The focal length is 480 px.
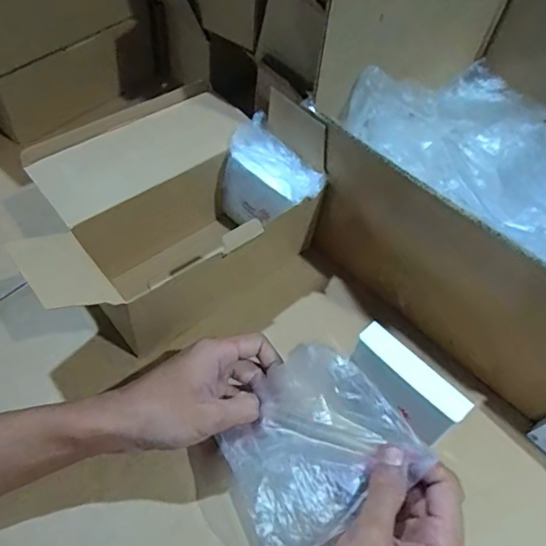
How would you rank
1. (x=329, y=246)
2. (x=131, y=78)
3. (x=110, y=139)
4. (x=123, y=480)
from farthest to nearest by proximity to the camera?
(x=131, y=78) > (x=329, y=246) > (x=110, y=139) > (x=123, y=480)

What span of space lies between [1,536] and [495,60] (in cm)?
66.6

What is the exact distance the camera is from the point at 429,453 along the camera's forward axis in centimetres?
32.8

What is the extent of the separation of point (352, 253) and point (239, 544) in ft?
0.87

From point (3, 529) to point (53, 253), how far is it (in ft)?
0.65

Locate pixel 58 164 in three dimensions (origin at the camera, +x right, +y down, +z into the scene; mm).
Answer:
(-193, -99, 418)

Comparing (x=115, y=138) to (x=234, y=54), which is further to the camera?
(x=234, y=54)

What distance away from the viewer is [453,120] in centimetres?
49.9

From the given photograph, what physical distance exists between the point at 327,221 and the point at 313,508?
25.1 centimetres

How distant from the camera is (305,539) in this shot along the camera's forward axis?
315mm

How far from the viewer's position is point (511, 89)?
22.41 inches

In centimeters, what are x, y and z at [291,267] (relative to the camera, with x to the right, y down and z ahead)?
(1.9, -0.7, 50.9)

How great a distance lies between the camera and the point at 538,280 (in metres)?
0.35

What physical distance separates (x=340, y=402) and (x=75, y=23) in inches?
18.91

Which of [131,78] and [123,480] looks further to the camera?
[131,78]

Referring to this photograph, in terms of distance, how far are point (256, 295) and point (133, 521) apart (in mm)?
224

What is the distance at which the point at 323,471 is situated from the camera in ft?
1.09

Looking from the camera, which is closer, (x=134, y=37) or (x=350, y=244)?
(x=350, y=244)

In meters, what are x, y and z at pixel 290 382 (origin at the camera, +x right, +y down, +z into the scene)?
(0.012, 0.081, 0.368)

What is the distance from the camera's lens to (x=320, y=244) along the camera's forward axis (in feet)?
1.62

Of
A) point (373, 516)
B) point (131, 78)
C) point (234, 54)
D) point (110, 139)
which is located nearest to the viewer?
point (373, 516)

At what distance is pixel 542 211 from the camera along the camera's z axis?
426mm

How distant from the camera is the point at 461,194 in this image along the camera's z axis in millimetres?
423
